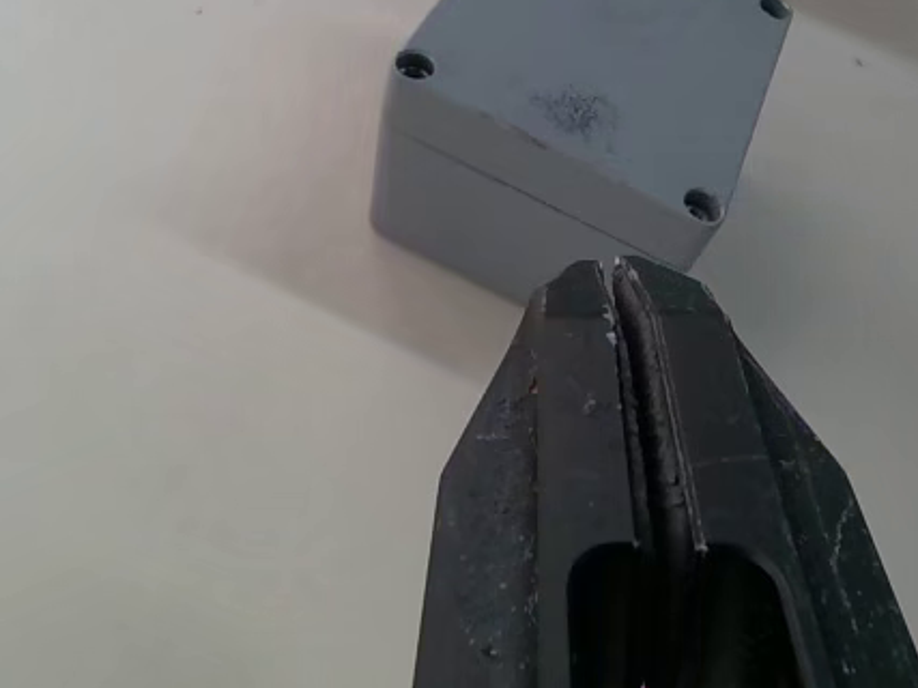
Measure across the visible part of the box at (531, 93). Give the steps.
Real span ≈ 7.3 cm
Opposite edges: (412, 38), (734, 187)
Apparent span = √((734 - 412)² + (187 - 38)²) = 355 px
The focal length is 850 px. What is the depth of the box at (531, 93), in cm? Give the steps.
Distance = focal length × real span / apparent span = 850 × 7.3 / 355 = 17.5 cm
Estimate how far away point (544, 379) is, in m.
0.07
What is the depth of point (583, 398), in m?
0.07
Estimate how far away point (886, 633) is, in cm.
5.6
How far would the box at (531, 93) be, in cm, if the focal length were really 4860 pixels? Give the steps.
Distance = focal length × real span / apparent span = 4860 × 7.3 / 355 = 99.9 cm
